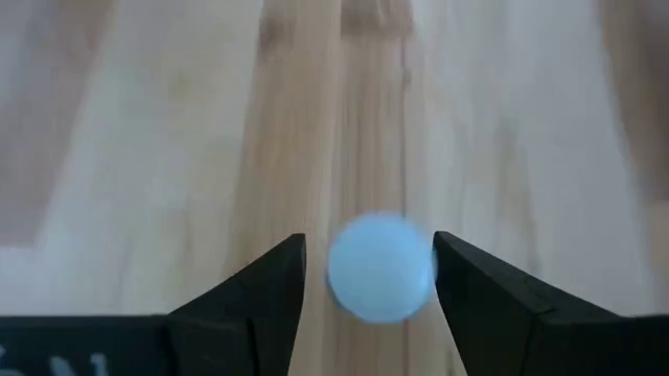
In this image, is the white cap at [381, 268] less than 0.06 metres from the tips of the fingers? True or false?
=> True.
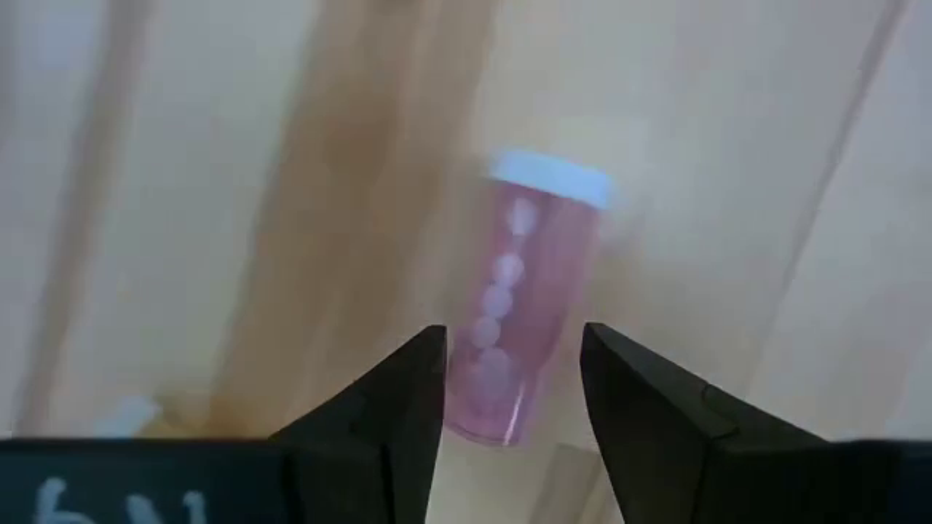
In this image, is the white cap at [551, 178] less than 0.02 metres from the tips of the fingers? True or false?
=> False.
